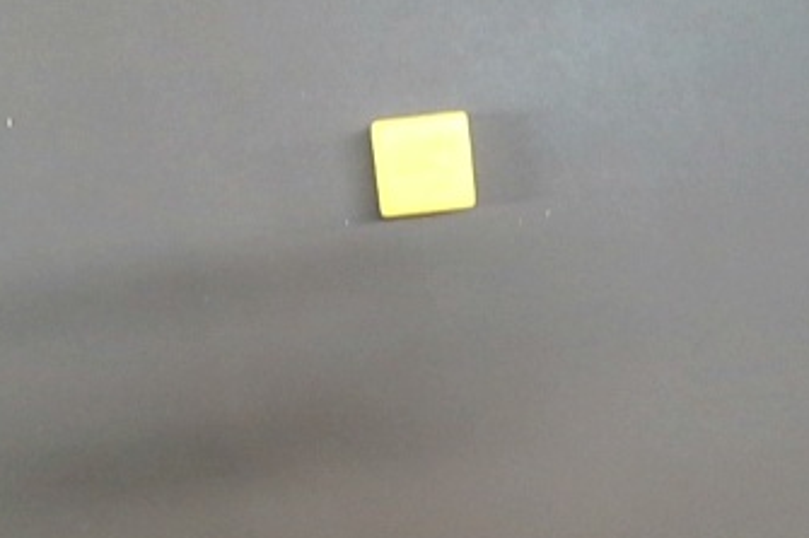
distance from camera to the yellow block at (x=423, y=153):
0.49 m
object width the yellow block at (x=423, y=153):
0.05 m
